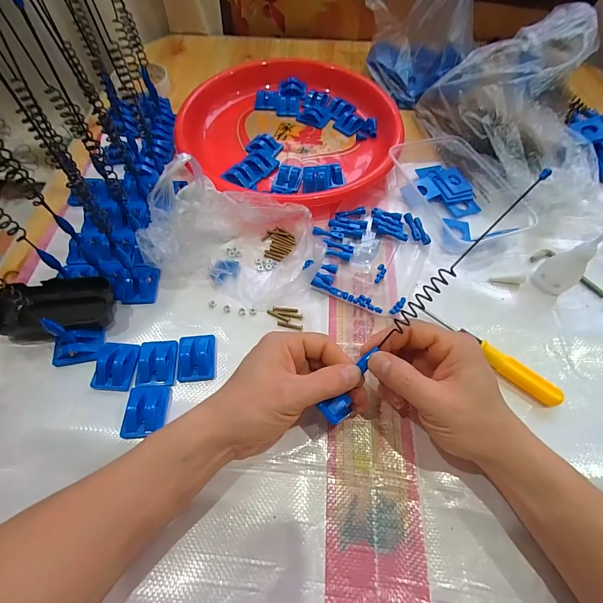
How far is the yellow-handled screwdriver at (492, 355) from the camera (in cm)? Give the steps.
Edges: (423, 311), (560, 403)
True span parallel to the image plane ≈ 15.9 cm
Span in pixels = √((560 − 423)² + (403 − 311)²) = 165 px
Focal length ≈ 330 px
Depth = focal length × true span ÷ span in pixels = 330 × 15.9 ÷ 165 = 31.8 cm
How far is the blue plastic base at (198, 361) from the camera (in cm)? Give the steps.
Edges: (196, 335), (196, 381)
True span parallel to the image plane ≈ 4.4 cm
Span in pixels = 381 − 335 = 46 px
Depth = focal length × true span ÷ span in pixels = 330 × 4.4 ÷ 46 = 31.6 cm
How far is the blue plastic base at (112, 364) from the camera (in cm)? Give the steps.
Edges: (121, 343), (109, 390)
True span parallel to the image plane ≈ 4.5 cm
Span in pixels = √((121 − 109)² + (390 − 343)²) = 49 px
Depth = focal length × true span ÷ span in pixels = 330 × 4.5 ÷ 49 = 30.3 cm
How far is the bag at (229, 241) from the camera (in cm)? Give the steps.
Edges: (148, 201), (312, 275)
True span parallel to the image plane ≈ 19.0 cm
Span in pixels = √((312 − 148)² + (275 − 201)²) = 180 px
Depth = focal length × true span ÷ span in pixels = 330 × 19.0 ÷ 180 = 34.8 cm
